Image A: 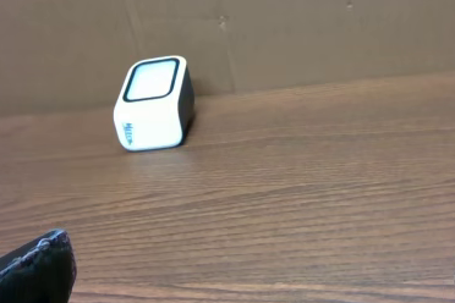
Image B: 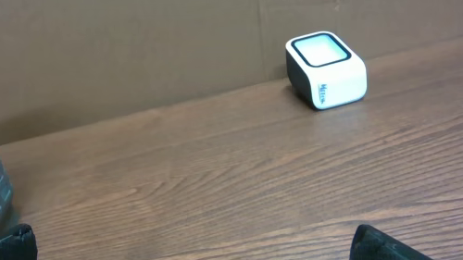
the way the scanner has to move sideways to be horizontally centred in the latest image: left.
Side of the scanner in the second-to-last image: left.
